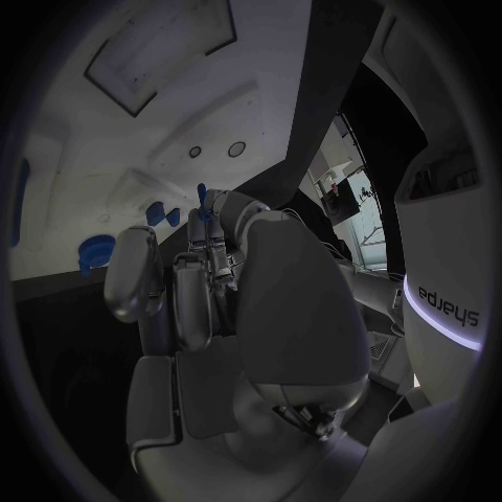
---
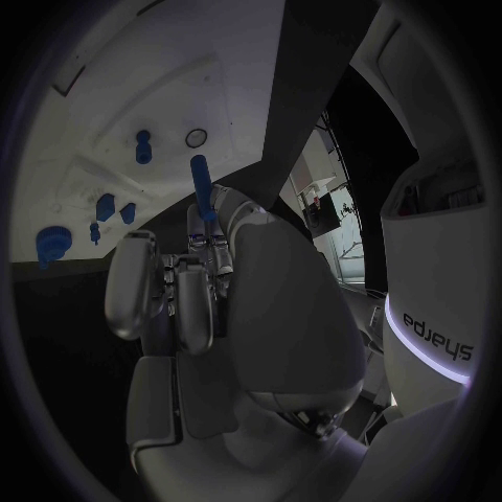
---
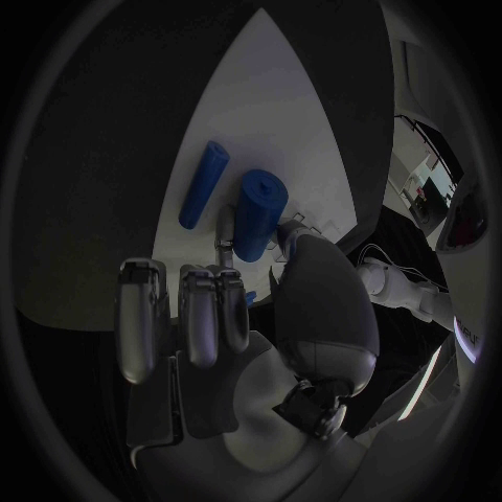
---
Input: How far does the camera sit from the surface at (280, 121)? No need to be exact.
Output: Close to 7 cm.
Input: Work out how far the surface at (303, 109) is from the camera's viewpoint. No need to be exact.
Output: I'd say 7 cm.
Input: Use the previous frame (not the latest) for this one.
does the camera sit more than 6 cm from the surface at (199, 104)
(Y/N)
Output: Y.
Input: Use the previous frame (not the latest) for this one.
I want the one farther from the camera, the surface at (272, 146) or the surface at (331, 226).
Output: Farther: the surface at (331, 226)
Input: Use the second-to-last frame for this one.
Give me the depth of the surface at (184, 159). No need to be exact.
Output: 14 cm.
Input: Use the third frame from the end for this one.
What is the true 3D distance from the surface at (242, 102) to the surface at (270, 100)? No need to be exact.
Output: My estimate is 3 cm.
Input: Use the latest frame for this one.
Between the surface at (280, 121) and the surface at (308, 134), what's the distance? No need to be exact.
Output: About 3 cm.
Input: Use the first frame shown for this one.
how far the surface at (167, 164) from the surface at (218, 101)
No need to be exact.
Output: approx 7 cm
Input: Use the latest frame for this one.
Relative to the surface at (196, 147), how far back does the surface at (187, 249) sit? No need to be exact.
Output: It's 6 cm farther away.
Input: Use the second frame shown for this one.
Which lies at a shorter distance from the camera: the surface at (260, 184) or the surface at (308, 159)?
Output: It's the surface at (260, 184).
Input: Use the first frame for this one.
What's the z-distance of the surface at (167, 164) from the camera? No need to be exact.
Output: 11 cm, roughly.
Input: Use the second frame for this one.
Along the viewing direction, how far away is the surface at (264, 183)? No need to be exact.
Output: Roughly 34 cm.
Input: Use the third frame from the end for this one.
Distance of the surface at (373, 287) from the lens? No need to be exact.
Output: It's roughly 35 cm from the lens.
